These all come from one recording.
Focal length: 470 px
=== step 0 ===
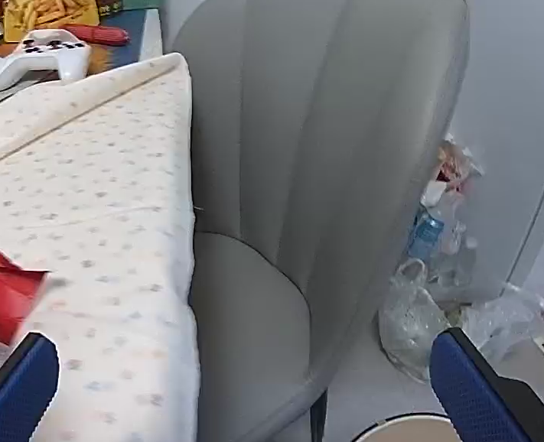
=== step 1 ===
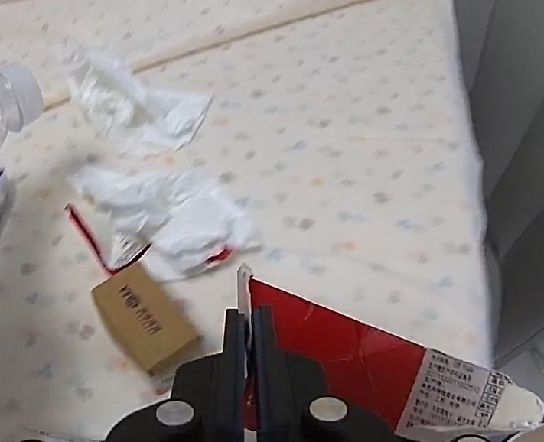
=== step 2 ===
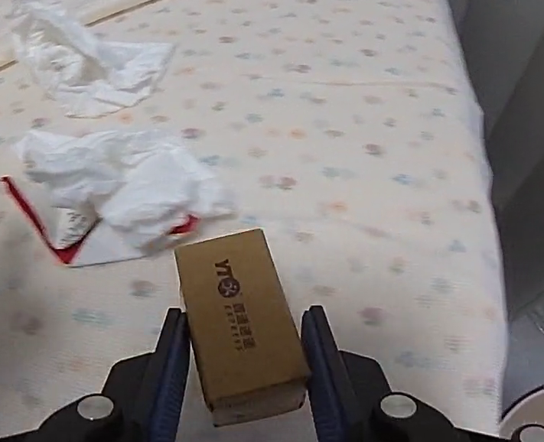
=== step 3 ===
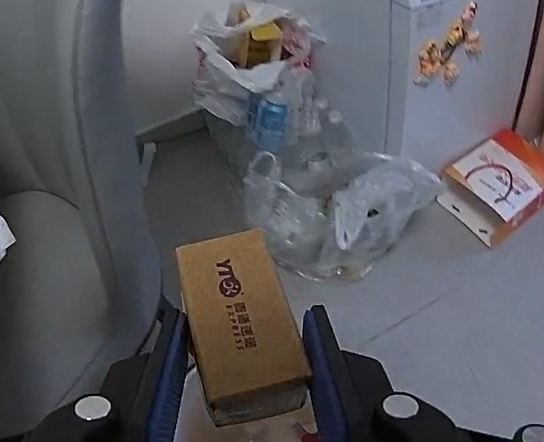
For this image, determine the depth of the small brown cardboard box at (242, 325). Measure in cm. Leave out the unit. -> 11.4
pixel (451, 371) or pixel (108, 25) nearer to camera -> pixel (108, 25)
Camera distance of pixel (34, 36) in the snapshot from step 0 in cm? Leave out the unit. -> 62.3
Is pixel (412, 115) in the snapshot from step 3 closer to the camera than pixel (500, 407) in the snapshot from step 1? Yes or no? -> no
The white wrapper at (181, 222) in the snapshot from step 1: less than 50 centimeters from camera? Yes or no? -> yes
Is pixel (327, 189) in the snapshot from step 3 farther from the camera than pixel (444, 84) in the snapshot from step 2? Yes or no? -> yes
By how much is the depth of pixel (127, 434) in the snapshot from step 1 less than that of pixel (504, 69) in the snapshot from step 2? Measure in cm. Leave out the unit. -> 45.4
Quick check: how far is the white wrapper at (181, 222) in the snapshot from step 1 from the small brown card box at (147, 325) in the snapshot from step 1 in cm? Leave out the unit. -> 6.0
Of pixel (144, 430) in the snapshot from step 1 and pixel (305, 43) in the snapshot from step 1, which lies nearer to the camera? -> pixel (144, 430) in the snapshot from step 1
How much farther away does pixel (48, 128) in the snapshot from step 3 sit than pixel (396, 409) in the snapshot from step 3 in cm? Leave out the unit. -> 50.2
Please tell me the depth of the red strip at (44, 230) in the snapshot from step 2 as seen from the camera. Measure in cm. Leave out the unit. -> 19.5
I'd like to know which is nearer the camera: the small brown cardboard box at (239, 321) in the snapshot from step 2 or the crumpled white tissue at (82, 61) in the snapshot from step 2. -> small brown cardboard box
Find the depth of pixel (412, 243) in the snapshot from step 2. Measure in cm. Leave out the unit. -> 19.7
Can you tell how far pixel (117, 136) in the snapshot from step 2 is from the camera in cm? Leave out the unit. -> 19.4
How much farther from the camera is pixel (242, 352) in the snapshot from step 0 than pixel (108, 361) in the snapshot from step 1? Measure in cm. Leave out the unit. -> 42.6
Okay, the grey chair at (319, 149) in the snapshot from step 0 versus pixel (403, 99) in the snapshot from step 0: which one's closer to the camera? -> pixel (403, 99) in the snapshot from step 0
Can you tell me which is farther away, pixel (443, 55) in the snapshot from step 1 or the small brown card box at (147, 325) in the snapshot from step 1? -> pixel (443, 55) in the snapshot from step 1
